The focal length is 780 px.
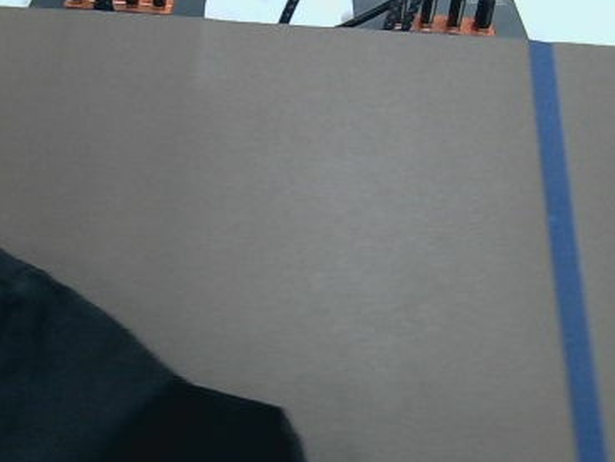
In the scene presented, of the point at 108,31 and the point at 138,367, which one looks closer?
the point at 138,367

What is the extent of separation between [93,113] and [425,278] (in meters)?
0.141

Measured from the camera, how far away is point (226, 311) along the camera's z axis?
0.872 feet

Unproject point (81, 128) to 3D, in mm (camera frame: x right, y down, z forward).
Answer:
(-87, -39, 294)

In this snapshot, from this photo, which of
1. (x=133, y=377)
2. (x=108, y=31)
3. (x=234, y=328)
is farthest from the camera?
(x=108, y=31)

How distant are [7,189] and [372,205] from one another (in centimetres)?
13.5

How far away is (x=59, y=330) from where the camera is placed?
0.248 meters

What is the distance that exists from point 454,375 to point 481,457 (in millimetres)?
28

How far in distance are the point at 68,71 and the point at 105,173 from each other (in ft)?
0.165

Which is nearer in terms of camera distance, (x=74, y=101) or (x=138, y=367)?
(x=138, y=367)

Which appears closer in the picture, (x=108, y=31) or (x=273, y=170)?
(x=273, y=170)

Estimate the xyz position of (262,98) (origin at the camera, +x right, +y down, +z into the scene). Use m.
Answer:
(-0.018, -0.052, 0.308)

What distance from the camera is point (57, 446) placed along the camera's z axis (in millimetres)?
232

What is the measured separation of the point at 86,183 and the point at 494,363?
6.24 inches

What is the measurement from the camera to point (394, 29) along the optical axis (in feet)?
1.228

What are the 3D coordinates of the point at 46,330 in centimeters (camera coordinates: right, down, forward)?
(-8.5, 3.2, 24.7)

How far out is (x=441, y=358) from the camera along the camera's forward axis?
10.47 inches

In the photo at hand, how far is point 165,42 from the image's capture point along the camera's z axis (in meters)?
0.316

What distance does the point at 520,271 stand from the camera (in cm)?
28.4

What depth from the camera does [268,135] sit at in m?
0.301

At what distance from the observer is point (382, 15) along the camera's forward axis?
434 mm

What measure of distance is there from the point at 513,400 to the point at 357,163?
0.102m

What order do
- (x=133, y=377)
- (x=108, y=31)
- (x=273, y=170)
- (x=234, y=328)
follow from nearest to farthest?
(x=133, y=377)
(x=234, y=328)
(x=273, y=170)
(x=108, y=31)
